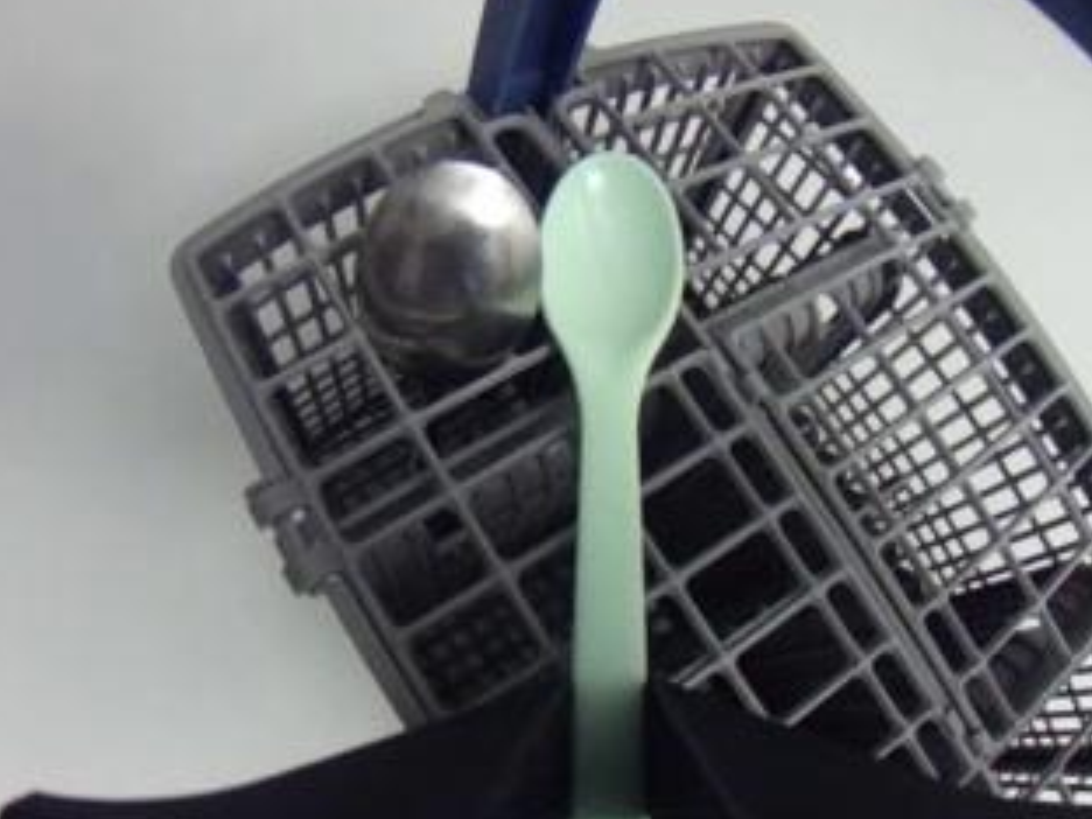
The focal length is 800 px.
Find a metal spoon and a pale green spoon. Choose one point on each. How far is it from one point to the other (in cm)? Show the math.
Metal spoon: at (449, 250), depth ≈ 10.4 cm
Pale green spoon: at (603, 285), depth ≈ 12.1 cm
Offset in the image plane ≈ 2.1 cm
Depth offset = 12.1 − 10.4 = 1.7 cm
Straight-line distance = √(offset in the image plane² + depth offset²) = √(2.1² + 1.7²) = 2.7 cm
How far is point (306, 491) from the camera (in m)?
0.112
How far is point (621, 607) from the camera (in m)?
0.104
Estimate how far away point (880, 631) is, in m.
0.126
